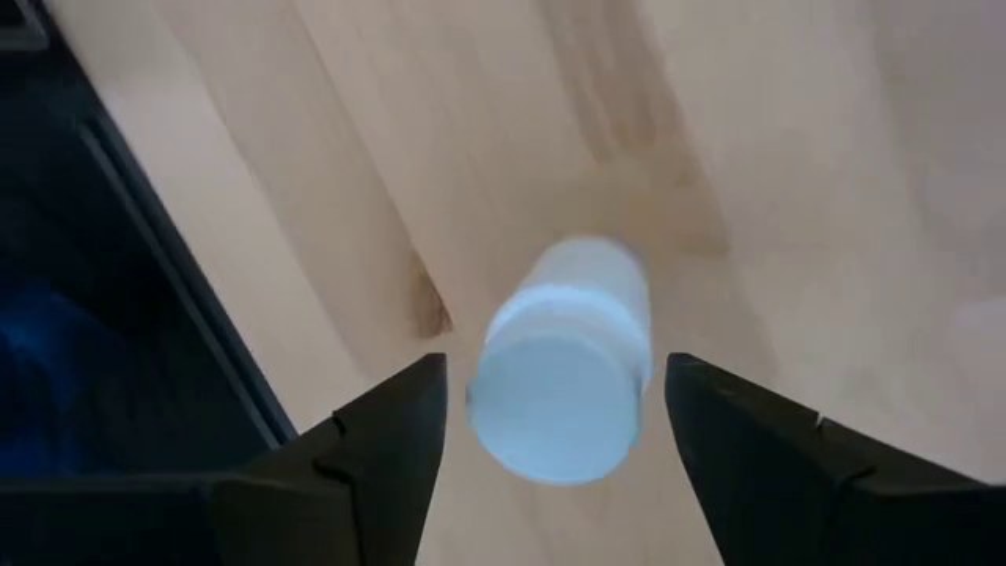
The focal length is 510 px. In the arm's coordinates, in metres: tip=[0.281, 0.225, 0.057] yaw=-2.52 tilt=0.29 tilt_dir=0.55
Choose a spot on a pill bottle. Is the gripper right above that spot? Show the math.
Pill bottle: at (561, 378)
Going straight down, the gripper lands at: (554, 371)
Gap right in the image ~ 0.003 m
Gap up in the image ~ 0.005 m
Image right, in the arm's axes = (cos(yaw), sin(yaw)) = (cos(-2.52), sin(-2.52)) = (-0.813, -0.582)
Image up, in the arm's axes = (-sin(yaw), cos(yaw)) = (0.582, -0.813)
Move = gap right * image right + gap up * image up = 0.003 * (-0.813, -0.582) + 0.005 * (0.582, -0.813) = (0.000, -0.006) m
New position = tip + move = (0.281, 0.225) + (0.000, -0.006) = (0.281, 0.219) m
Length of the move = sqrt(0.000**2 + (-0.006)**2) = 0.006 m
Lined up (within 0.02 m)? 0.006 < 0.02, so yes
